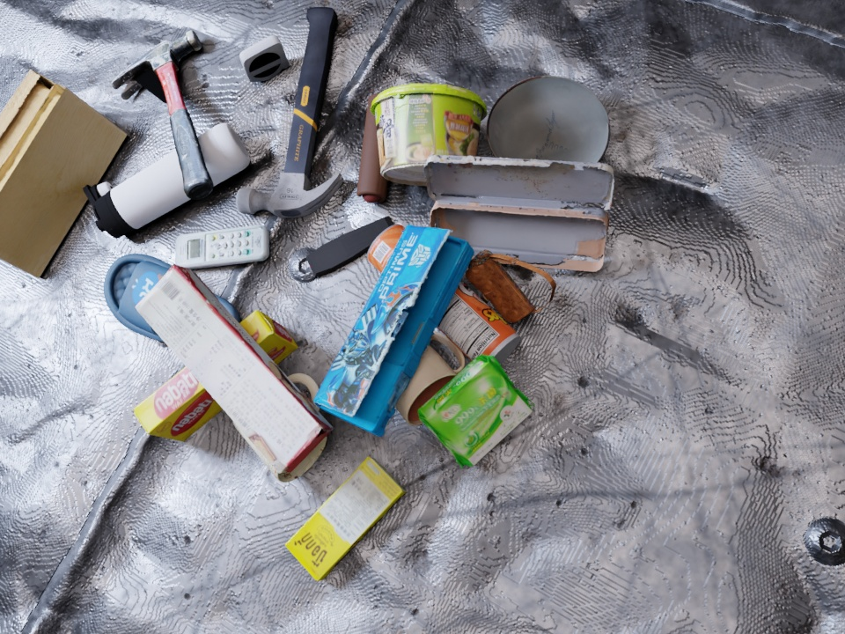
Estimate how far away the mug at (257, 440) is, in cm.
99.1
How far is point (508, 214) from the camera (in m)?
0.929
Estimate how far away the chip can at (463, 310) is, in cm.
99.5
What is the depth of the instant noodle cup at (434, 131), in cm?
101.2
